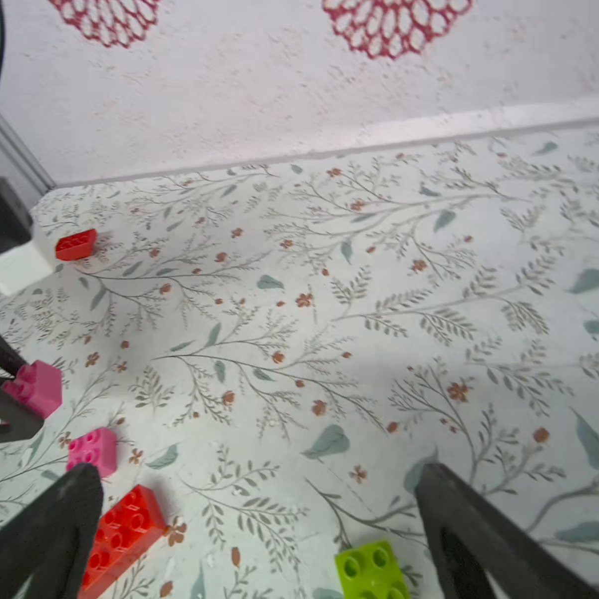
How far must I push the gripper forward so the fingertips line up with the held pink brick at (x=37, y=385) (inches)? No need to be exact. Looks like 4 in.
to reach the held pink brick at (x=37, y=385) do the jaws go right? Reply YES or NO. NO.
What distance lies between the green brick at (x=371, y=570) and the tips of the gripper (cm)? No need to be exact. About 13 cm from the green brick at (x=371, y=570).
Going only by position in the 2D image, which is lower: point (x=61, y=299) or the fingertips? The fingertips are lower in the 2D image.
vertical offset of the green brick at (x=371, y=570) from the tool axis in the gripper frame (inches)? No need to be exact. It's 4 in down in the gripper's frame.
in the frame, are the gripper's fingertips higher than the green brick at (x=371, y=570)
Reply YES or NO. YES.
